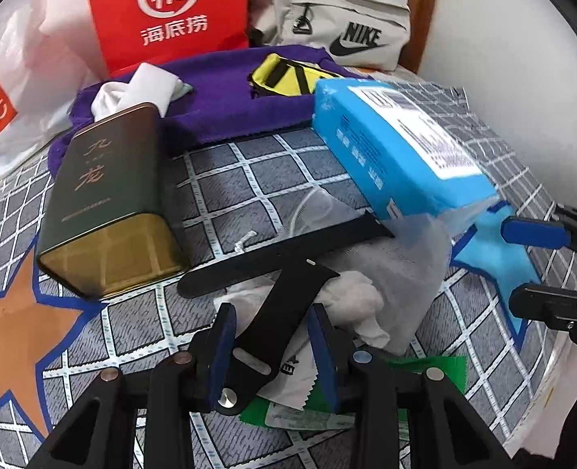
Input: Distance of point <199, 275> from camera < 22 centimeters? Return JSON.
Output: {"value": true}
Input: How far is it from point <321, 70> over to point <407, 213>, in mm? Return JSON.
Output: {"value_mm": 214}
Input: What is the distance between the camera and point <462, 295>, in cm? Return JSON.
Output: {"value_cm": 14.4}
